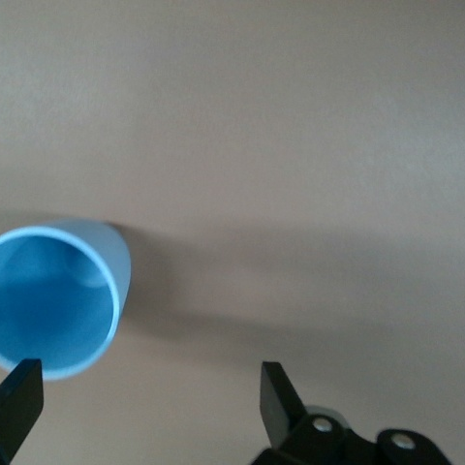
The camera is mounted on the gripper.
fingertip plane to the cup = 9.9 centimeters
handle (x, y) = no handle visible
